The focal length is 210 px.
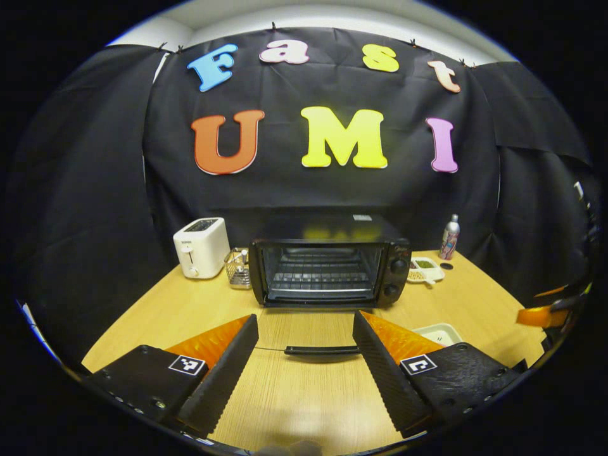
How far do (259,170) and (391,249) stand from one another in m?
0.543

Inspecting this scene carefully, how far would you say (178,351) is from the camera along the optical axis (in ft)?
0.241

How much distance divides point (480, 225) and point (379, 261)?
78.8cm

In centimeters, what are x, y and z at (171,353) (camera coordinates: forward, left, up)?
(6.5, 6.7, -7.0)

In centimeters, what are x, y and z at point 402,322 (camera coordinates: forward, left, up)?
(34.8, -20.8, -22.5)

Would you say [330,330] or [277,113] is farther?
[277,113]

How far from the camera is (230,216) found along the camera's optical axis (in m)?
0.728

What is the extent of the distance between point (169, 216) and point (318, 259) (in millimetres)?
651

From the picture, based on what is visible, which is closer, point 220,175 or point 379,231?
point 379,231

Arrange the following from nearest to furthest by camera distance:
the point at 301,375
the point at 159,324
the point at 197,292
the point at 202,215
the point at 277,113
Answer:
the point at 301,375, the point at 159,324, the point at 197,292, the point at 277,113, the point at 202,215

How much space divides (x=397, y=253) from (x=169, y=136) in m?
0.912

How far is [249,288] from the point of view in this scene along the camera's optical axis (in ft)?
1.615

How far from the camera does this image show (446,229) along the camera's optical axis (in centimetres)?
56.5

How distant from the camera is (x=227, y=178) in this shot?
2.261 ft

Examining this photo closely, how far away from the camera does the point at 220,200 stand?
71.0cm

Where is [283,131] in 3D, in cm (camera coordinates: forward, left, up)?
(64.8, 7.5, 39.4)

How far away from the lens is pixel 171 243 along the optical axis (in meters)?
0.753

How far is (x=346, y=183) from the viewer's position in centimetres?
69.9

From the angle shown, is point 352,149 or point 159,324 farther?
point 352,149

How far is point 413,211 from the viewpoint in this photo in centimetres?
72.5

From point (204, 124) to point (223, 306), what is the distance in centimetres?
73.0

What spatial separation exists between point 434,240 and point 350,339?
68.3 cm

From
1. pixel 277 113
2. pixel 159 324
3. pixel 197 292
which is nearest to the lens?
pixel 159 324
